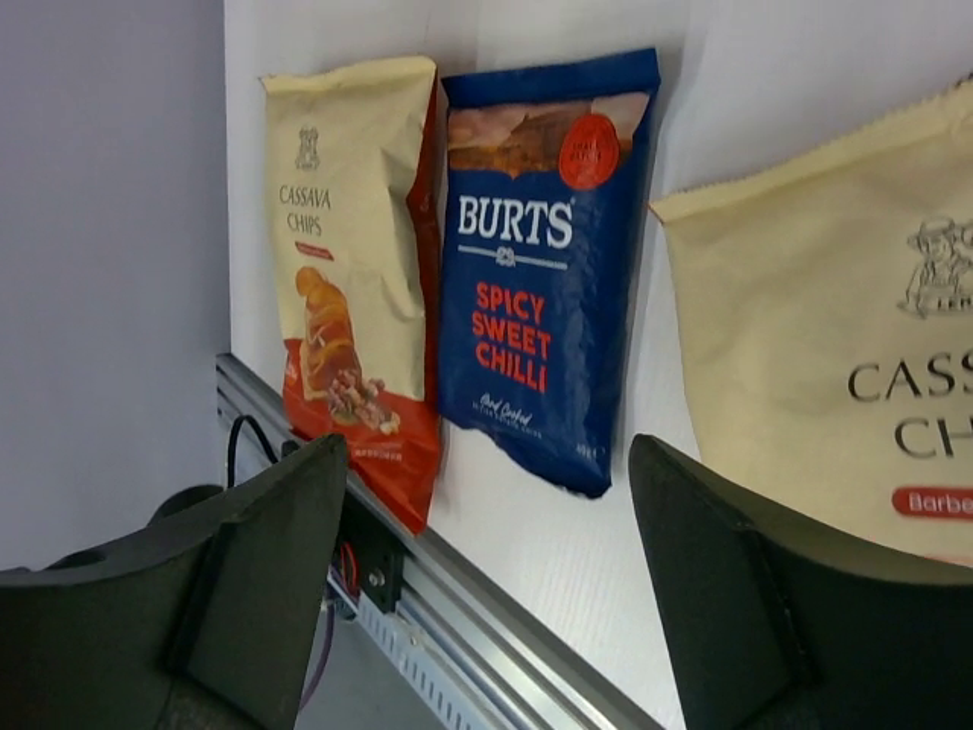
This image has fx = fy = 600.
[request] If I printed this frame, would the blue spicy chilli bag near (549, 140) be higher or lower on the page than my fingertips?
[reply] In the frame, the blue spicy chilli bag near (549, 140) appears higher than the fingertips.
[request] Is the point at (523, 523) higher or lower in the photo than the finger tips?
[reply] The point at (523, 523) is lower in the photo.
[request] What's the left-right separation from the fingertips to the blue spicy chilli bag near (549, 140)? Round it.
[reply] 3 cm to the right.
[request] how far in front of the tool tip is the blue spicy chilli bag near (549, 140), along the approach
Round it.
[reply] 16 cm in the pointing direction.
